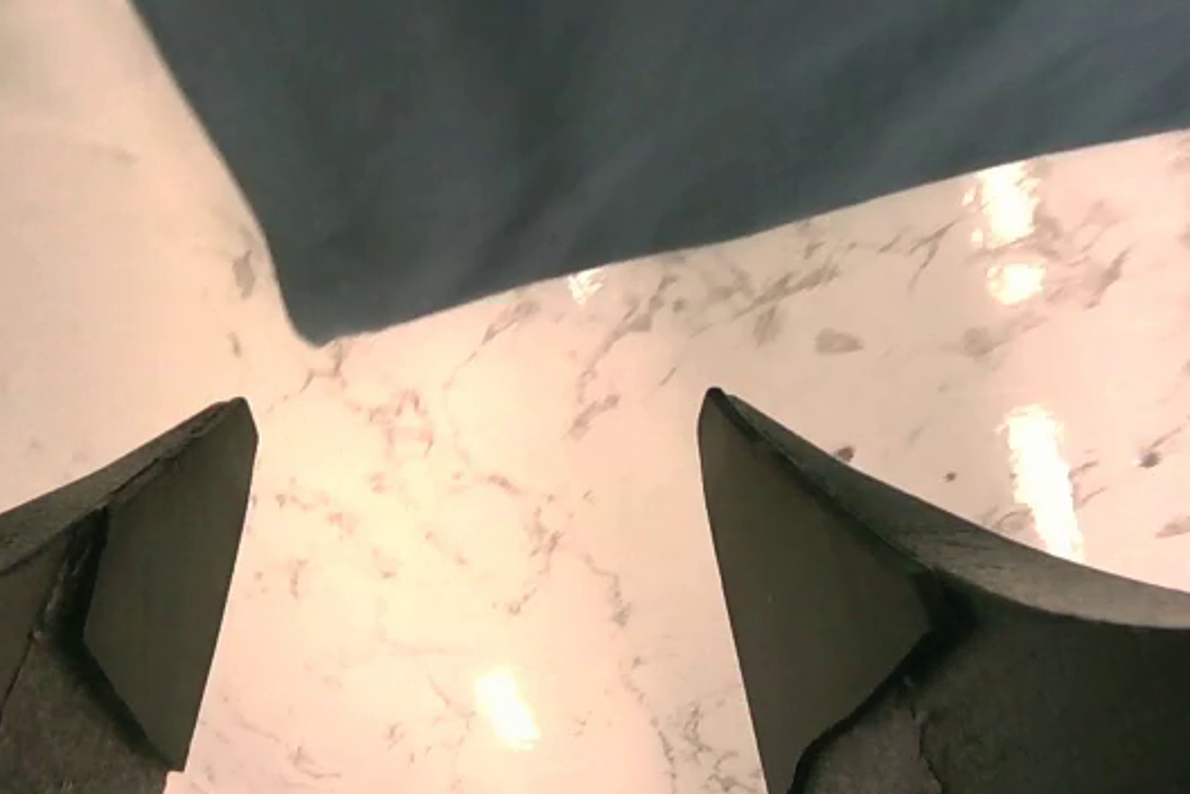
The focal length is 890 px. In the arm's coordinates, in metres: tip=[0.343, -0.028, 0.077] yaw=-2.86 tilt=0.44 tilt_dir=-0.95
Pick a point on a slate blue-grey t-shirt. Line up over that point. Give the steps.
Slate blue-grey t-shirt: at (501, 23)
Spot straight below the gripper: (514, 275)
Offset right in the picture: about -0.003 m
Offset up in the picture: about 0.055 m
Picture right, in the arm's axes = (cos(yaw), sin(yaw)) = (cos(-2.86), sin(-2.86)) = (-0.961, -0.278)
Picture up, in the arm's axes = (-sin(yaw), cos(yaw)) = (0.278, -0.961)
Move = offset right * picture right + offset up * picture up = -0.003 * (-0.961, -0.278) + 0.055 * (0.278, -0.961) = (0.018, -0.052) m
Target = tip + move = (0.343, -0.028) + (0.018, -0.052) = (0.361, -0.080) m
Distance to move = sqrt(0.018^2 + (-0.052)^2) = 0.055 m
Lined up before moving (within 0.02 m)? 0.055 >= 0.02, so no
